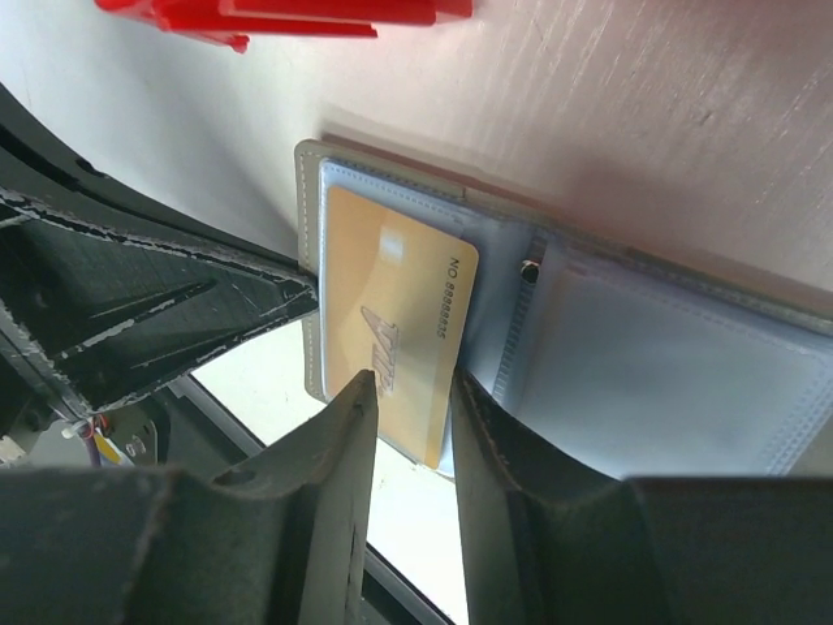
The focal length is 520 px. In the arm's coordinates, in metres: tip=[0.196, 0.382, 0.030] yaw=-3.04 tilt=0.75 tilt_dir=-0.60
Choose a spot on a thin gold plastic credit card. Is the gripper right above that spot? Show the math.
Thin gold plastic credit card: at (392, 314)
Where the gripper would land: (434, 355)
Error right in the picture ~ -0.016 m
Error up in the picture ~ 0.010 m
Picture right, in the arm's axes = (cos(yaw), sin(yaw)) = (cos(-3.04), sin(-3.04)) = (-0.995, -0.101)
Picture up, in the arm's axes = (-sin(yaw), cos(yaw)) = (0.101, -0.995)
Move = error right * picture right + error up * picture up = -0.016 * (-0.995, -0.101) + 0.010 * (0.101, -0.995) = (0.017, -0.008) m
Goal = tip + move = (0.196, 0.382) + (0.017, -0.008) = (0.213, 0.374) m
Distance to move = sqrt(0.017**2 + (-0.008)**2) = 0.019 m
Lined up (within 0.02 m)? 0.019 < 0.02, so yes
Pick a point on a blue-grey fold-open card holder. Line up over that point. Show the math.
Blue-grey fold-open card holder: at (651, 366)
Where the gripper would land: (434, 355)
Error right in the picture ~ 0.060 m
Error up in the picture ~ 0.015 m (as if seen from straight overhead; perspective puts the point's pixel below the landing spot)
Picture right, in the arm's axes = (cos(yaw), sin(yaw)) = (cos(-3.04), sin(-3.04)) = (-0.995, -0.101)
Picture up, in the arm's axes = (-sin(yaw), cos(yaw)) = (0.101, -0.995)
Move = error right * picture right + error up * picture up = 0.060 * (-0.995, -0.101) + 0.015 * (0.101, -0.995) = (-0.058, -0.021) m
Goal = tip + move = (0.196, 0.382) + (-0.058, -0.021) = (0.138, 0.361) m
Distance to move = sqrt((-0.058)**2 + (-0.021)**2) = 0.062 m
Already lined up (within 0.02 m)? 0.062 >= 0.02, so no
